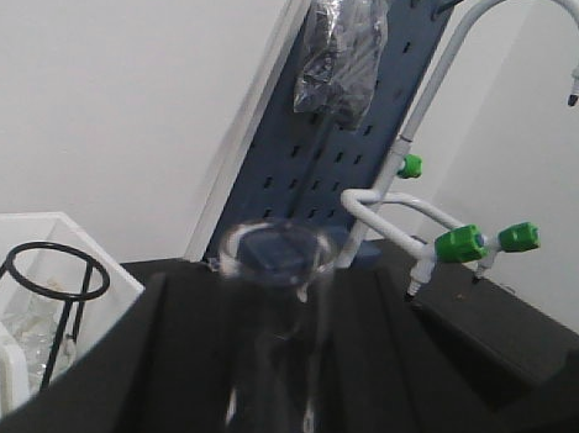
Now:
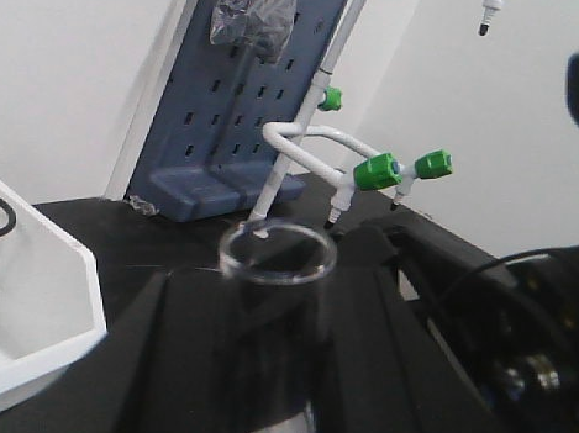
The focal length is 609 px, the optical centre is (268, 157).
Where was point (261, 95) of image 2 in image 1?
[338, 160]
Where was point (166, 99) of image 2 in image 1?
[247, 164]
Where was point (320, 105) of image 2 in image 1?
[399, 172]
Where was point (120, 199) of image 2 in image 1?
[198, 261]
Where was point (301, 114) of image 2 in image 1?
[380, 180]
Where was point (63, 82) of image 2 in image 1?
[153, 147]
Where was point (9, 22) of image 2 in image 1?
[109, 92]
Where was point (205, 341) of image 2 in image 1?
on the gripper
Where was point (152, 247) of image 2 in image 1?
hidden
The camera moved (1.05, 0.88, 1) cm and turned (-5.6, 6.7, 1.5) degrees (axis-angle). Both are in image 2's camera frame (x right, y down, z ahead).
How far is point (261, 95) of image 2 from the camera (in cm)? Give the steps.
Same point in image 1: (338, 160)
Lens distortion: small
Without the rotation = (338, 160) rotated by (5.6, -6.7, -1.5) degrees = (266, 100)
Disparity in x = 266 − 261 = 5 px, too small to triangulate
Depth ≈ 102.3 cm
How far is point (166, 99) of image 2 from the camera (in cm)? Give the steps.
Same point in image 1: (247, 164)
Lens distortion: small
Without the rotation = (247, 164) rotated by (5.6, -6.7, -1.5) degrees = (174, 106)
Disparity in x = 174 − 166 = 8 px, too small to triangulate
Depth ≈ 84.2 cm
